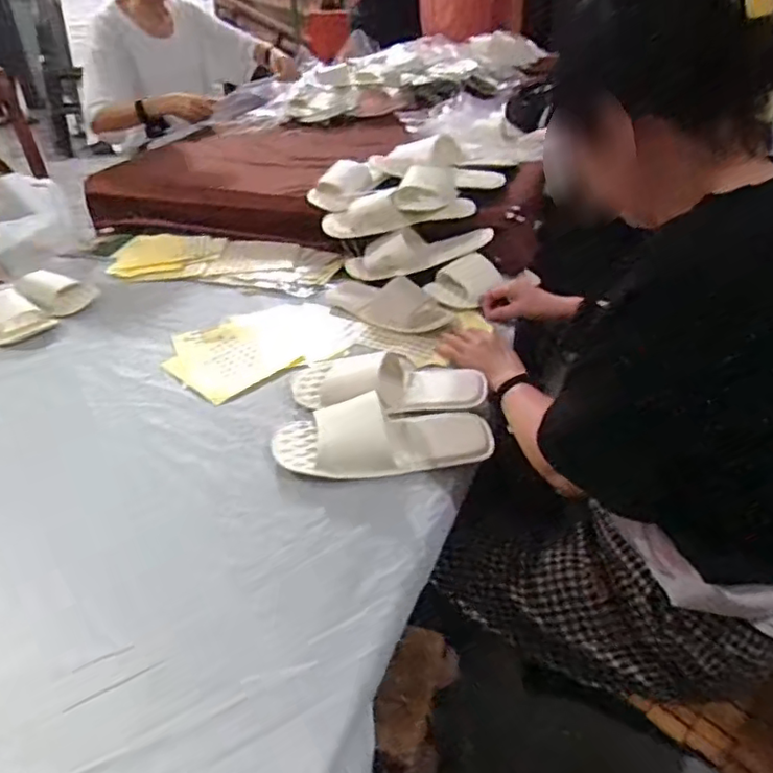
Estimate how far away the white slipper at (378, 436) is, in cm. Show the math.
Edge pixels: (270, 447), (487, 421)
Physical span parallel to the image plane ~ 27.3 cm
Apparent span = sqrt((487 - 270)**2 + (447 - 421)**2) = 219 px
Focal length ~ 640 px
Distance from the camera = focal length * physical span / apparent span = 640 * 27.3 / 219 = 79.8 cm
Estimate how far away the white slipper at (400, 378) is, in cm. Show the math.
Edge pixels: (292, 378), (486, 390)
Physical span parallel to the image plane ~ 27.1 cm
Apparent span = sqrt((486 - 292)**2 + (390 - 378)**2) = 194 px
Distance from the camera = focal length * physical span / apparent span = 640 * 27.1 / 194 = 89.4 cm
